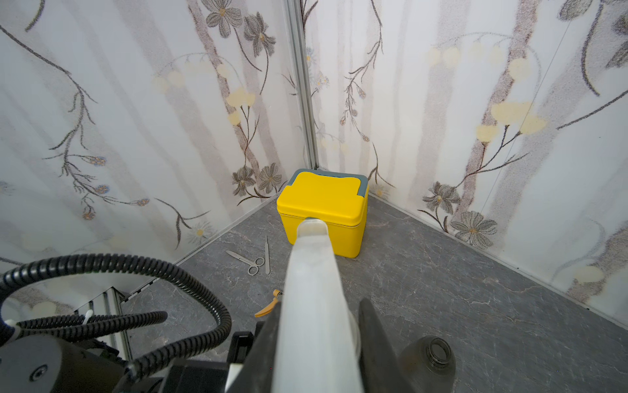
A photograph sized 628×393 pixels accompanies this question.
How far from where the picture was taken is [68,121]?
0.431 meters

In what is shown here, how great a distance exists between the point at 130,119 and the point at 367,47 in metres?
0.578

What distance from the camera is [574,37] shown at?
331 millimetres

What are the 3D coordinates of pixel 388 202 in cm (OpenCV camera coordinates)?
(23.7, 3.7, 74.9)

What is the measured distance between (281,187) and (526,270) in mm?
757

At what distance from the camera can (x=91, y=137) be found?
46.1cm

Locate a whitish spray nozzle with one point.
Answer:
(313,272)

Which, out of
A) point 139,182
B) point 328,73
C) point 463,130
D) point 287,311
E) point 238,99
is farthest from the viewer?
point 328,73

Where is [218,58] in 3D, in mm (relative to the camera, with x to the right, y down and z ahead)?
(-255, -315, 564)

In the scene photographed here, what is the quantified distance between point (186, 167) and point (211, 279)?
11.46 inches

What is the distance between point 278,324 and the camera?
8.0 centimetres

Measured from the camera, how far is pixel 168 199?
0.609m

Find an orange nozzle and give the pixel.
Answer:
(269, 307)

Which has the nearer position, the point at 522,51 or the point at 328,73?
the point at 522,51

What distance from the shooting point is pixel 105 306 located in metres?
0.555

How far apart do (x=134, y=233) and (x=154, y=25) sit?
0.465m

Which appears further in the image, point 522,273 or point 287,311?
point 522,273

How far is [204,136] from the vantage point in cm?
61.2

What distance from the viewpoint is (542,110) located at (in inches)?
15.43
